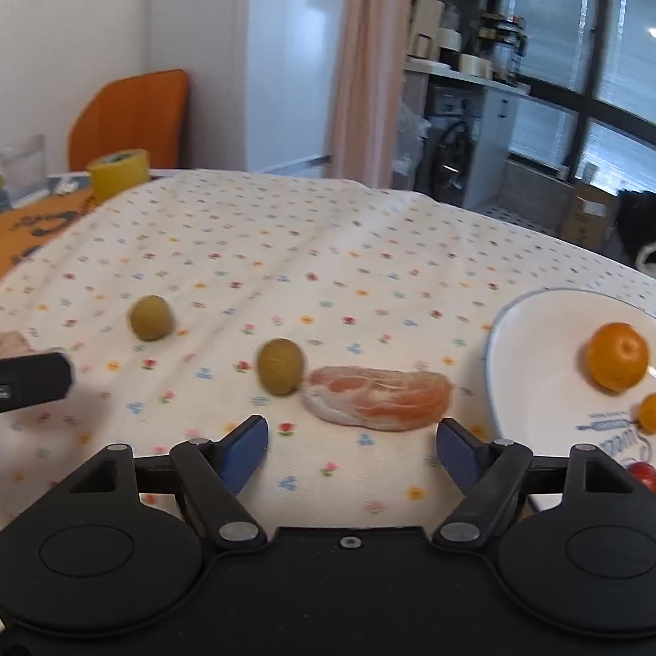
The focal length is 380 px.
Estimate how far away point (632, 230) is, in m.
0.80
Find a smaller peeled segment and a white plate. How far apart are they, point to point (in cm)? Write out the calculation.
Smaller peeled segment: pixel (380, 399), depth ~ 16.7 cm
White plate: pixel (545, 406), depth ~ 18.1 cm
Difference across the image ~ 9.2 cm
Depth difference = 18.1 - 16.7 = 1.4 cm
Straight-line distance = sqrt(difference across the image**2 + depth difference**2) = sqrt(9.2**2 + 1.4**2) = 9.3 cm
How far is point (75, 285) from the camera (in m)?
0.23
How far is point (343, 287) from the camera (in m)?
0.26
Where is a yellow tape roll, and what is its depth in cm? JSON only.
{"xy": [113, 174], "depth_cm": 34.5}
